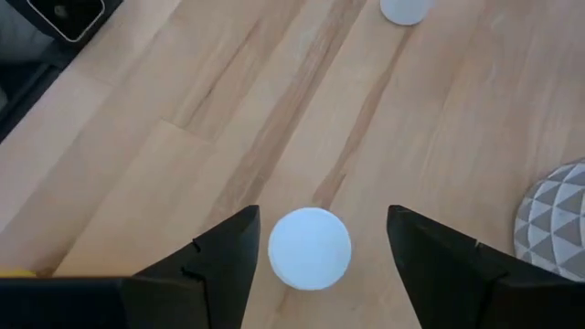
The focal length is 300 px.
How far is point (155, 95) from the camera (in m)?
0.226
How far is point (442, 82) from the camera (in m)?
0.233
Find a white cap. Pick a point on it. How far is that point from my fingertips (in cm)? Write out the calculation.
Where the fingertips would meet: pixel (322, 217), depth ≈ 10.9 cm
White cap: pixel (309, 242), depth ≈ 12.9 cm
Forward = object depth - fingertip depth = 12.9 - 10.9 = 2.0 cm
Right of the fingertips ≈ -0.4 cm
Down from the fingertips ≈ 1.4 cm
Straight-line distance = √(forward² + right² + down²) = √(2.0² + (-0.4)² + 1.4²) = 2.5 cm
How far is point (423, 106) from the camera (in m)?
0.227
